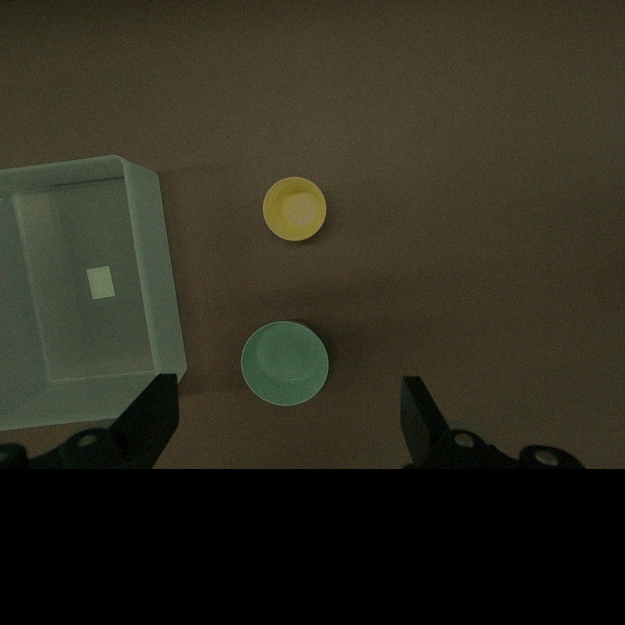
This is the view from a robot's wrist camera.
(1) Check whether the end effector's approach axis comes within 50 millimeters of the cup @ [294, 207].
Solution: No.
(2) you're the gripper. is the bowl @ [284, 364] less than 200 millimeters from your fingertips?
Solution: No.
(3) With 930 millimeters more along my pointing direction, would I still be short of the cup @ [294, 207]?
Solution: No.
